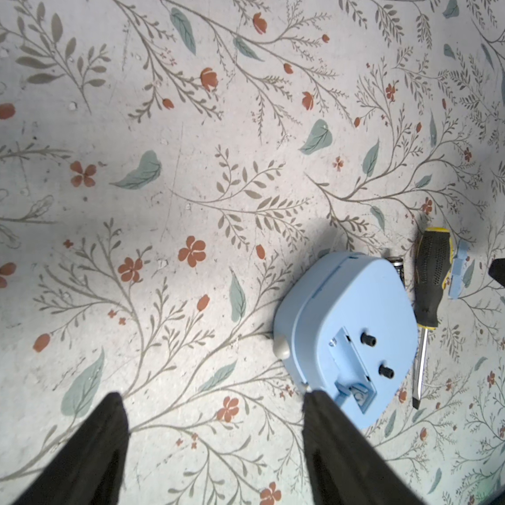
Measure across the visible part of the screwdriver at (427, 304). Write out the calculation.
Physical span ≈ 15.6 cm
Endpoints: (414, 407), (437, 227)
Apparent span = √((437 - 414)² + (407 - 227)²) = 181 px
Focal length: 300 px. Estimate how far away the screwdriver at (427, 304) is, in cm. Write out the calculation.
Distance from the camera = focal length × physical span / apparent span = 300 × 15.6 / 181 = 25.9 cm
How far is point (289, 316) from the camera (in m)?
0.186
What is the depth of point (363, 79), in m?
0.233
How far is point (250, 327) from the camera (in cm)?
19.0
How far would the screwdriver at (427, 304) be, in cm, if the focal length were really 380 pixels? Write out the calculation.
Distance from the camera = focal length × physical span / apparent span = 380 × 15.6 / 181 = 32.8 cm
